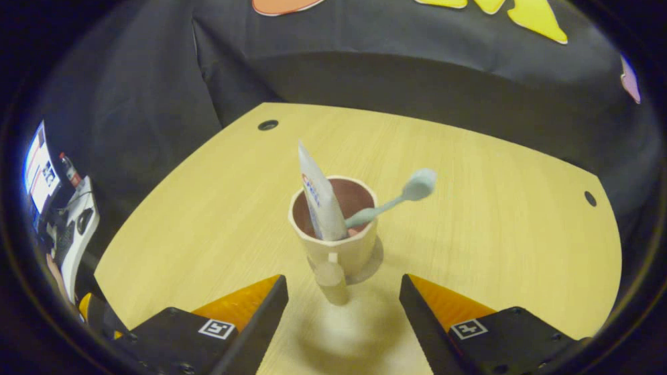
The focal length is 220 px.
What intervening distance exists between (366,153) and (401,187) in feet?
0.36

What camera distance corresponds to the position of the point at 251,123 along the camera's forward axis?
0.55 meters

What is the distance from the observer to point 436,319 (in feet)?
0.26

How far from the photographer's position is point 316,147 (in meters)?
0.42

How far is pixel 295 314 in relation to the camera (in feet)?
0.67

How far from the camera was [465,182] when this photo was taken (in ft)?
1.04

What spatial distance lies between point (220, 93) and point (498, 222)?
900 millimetres

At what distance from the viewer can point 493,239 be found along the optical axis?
233mm

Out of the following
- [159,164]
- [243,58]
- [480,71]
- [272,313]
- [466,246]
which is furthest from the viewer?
[159,164]

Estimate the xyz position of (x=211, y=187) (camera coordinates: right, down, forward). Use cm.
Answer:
(-24.0, -0.1, 37.4)

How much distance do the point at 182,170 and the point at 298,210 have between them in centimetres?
43.7

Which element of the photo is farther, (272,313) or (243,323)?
(272,313)

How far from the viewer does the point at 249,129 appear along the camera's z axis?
1.724 ft

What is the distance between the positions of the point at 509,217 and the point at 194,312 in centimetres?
39.8

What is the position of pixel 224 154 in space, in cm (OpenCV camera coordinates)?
(-25.6, -8.7, 45.1)

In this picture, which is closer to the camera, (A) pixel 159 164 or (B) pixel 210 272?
(B) pixel 210 272

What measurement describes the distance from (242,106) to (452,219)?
75.0 centimetres

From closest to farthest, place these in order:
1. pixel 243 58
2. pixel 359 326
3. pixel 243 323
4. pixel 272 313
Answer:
pixel 243 323 < pixel 272 313 < pixel 359 326 < pixel 243 58

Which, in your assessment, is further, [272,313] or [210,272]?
[210,272]

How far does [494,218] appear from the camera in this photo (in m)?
0.26

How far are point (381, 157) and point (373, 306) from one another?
281 mm

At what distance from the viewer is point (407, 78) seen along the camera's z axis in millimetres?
397

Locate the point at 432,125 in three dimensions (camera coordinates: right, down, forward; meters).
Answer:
(0.232, -0.167, 0.453)
